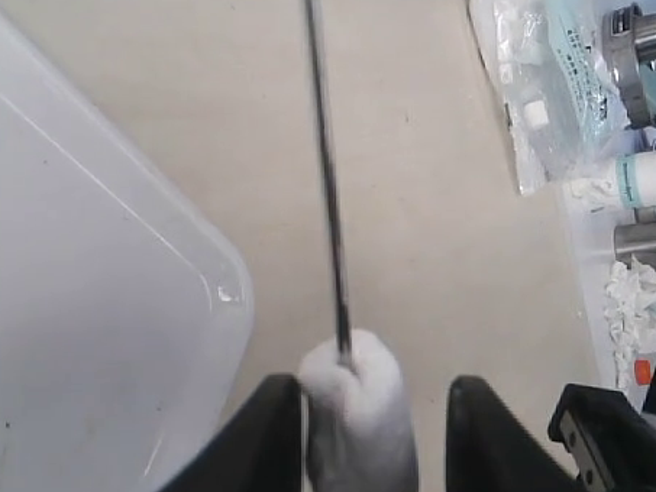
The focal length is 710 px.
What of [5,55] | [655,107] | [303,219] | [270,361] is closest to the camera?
[5,55]

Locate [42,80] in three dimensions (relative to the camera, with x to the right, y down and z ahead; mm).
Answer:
(-99, -58, 255)

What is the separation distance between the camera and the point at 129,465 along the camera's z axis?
26.4 centimetres

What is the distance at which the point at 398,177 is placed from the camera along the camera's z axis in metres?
0.484

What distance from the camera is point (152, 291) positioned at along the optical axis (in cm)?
28.3

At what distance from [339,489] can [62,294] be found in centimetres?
16.0

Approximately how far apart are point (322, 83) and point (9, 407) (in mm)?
259

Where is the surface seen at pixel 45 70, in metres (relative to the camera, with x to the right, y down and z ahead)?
(-0.098, -0.062, 0.257)

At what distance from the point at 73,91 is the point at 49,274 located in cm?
6.7

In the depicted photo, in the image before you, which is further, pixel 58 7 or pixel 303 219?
pixel 303 219

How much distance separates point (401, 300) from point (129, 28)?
241mm

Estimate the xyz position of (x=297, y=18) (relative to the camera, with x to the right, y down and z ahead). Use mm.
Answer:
(-17, -131, 410)

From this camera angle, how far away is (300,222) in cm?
38.0

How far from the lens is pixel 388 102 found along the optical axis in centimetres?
48.9

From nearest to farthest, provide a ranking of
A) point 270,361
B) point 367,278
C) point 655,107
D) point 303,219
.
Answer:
point 270,361
point 303,219
point 367,278
point 655,107

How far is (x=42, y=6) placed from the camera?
0.878 feet

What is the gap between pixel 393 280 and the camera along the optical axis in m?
0.455

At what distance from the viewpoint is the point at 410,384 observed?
452 millimetres

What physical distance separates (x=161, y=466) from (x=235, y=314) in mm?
71

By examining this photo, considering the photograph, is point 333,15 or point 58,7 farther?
point 333,15

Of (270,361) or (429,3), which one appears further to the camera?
(429,3)

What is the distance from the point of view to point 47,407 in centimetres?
24.0

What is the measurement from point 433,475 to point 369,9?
12.37 inches
